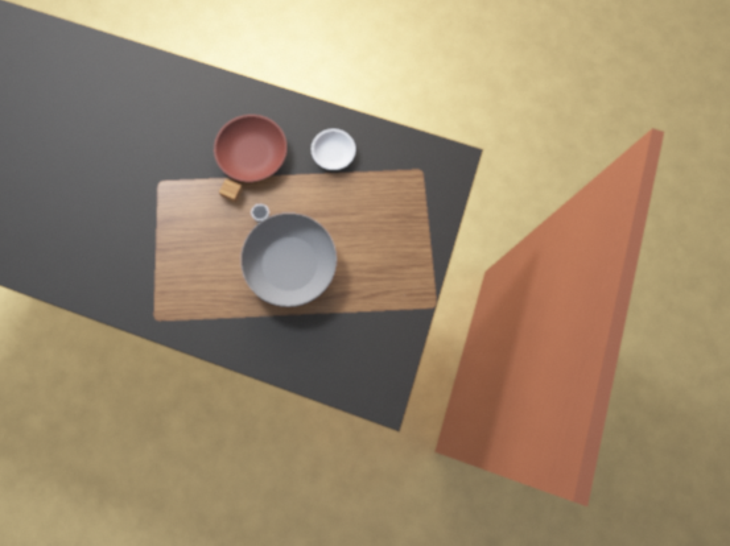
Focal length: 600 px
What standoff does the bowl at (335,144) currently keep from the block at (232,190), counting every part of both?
6 inches
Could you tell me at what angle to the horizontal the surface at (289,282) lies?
0 degrees
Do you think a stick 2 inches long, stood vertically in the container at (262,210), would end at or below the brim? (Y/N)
N
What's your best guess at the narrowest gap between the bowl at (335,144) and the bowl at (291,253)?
5 inches
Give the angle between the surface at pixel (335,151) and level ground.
1 degree
